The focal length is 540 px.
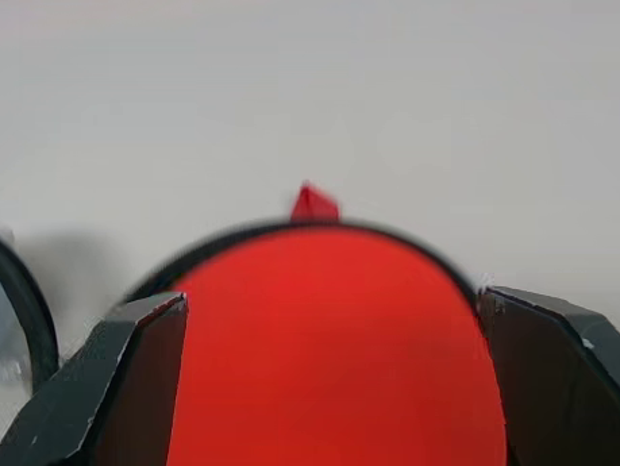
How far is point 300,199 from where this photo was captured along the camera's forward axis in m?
0.25

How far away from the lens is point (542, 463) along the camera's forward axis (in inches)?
3.15

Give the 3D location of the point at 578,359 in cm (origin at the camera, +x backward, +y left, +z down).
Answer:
(-7.2, -3.5, 1.7)

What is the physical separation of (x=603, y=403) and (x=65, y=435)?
0.212 ft

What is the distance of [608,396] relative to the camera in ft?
0.22

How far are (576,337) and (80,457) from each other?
65 mm

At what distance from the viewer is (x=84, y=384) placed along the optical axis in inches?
2.49

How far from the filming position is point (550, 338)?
0.08m

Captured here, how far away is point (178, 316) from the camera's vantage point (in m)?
0.09

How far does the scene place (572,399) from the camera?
0.07 metres

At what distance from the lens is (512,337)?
91 millimetres

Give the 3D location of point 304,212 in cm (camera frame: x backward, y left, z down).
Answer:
(-24.4, 0.3, -0.9)

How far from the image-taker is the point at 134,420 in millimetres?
68

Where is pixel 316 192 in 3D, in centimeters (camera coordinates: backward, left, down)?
(-25.1, -0.3, -1.9)
